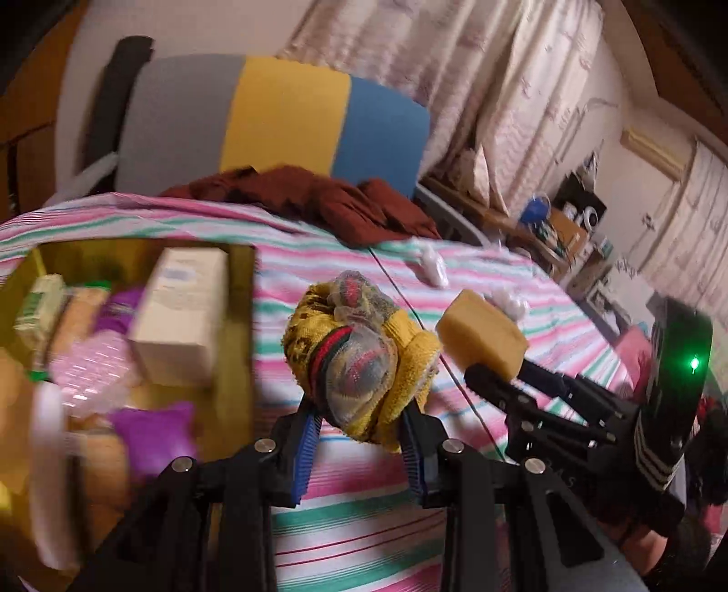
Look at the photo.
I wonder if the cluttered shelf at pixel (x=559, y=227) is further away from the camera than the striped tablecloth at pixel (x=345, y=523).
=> Yes
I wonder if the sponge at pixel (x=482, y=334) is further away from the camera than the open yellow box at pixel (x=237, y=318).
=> No
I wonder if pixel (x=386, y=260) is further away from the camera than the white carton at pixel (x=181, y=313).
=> Yes
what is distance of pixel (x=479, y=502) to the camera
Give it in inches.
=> ~2.0 in
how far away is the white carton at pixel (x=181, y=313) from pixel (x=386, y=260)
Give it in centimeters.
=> ~30.5 cm
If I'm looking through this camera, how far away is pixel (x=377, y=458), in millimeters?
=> ~177 mm
